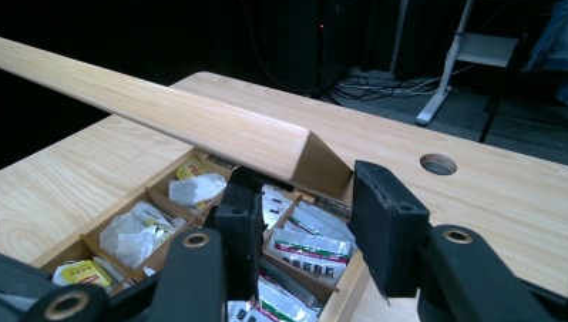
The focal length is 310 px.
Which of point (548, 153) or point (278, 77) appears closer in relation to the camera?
point (548, 153)

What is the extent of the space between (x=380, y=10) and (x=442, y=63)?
0.584 metres

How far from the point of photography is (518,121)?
174.0 cm

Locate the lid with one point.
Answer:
(160, 111)

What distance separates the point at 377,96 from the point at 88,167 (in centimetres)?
191.6

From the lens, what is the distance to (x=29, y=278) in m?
0.103

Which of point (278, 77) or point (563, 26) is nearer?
point (563, 26)

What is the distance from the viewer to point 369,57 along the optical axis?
238.2 cm

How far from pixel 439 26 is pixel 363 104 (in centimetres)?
79.3

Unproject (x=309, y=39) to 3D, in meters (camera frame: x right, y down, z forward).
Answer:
(0.150, -0.716, 1.825)

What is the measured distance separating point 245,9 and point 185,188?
1615mm

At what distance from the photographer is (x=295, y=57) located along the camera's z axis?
1.934 meters

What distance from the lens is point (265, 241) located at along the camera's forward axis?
25.6 cm

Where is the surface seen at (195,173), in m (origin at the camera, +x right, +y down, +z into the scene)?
(-0.098, 0.014, 0.344)

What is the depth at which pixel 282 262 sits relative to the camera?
23.8 cm

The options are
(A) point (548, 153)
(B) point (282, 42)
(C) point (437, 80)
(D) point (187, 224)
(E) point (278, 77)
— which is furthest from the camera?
(C) point (437, 80)

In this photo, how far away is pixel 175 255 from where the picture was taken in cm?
6.3

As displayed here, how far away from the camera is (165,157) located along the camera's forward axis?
46.9 centimetres
